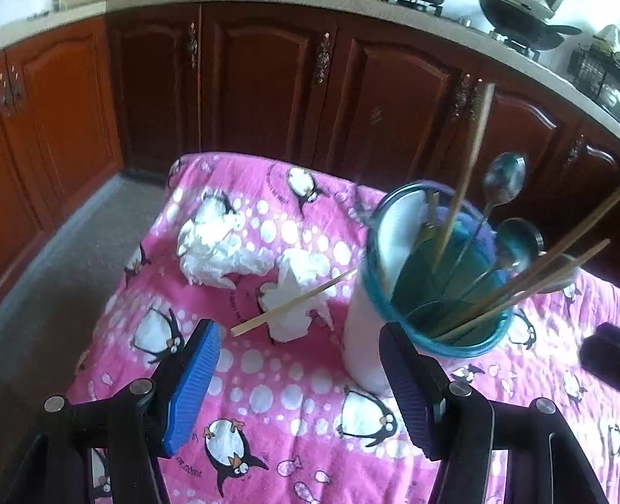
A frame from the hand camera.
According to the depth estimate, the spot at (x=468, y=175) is 21 cm from the camera.
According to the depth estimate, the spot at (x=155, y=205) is 111 cm from the camera.
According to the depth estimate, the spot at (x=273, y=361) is 25 cm from the camera.
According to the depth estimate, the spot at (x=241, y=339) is 26 cm from the camera.
